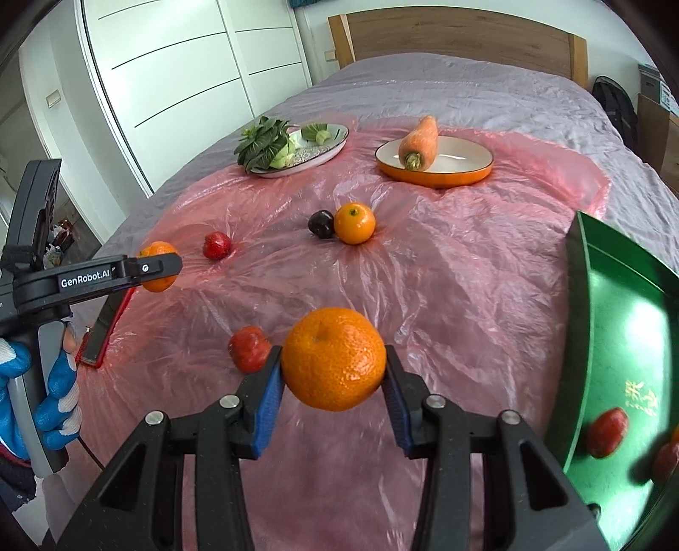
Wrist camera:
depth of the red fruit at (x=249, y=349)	172mm.
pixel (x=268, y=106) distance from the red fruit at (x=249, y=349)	1503mm.
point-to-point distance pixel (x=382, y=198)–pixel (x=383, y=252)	82mm.
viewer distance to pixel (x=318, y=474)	120mm.
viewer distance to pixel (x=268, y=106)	1200mm.
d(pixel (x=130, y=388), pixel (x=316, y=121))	599mm.
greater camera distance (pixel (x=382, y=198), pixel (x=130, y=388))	Pixel (x=382, y=198).
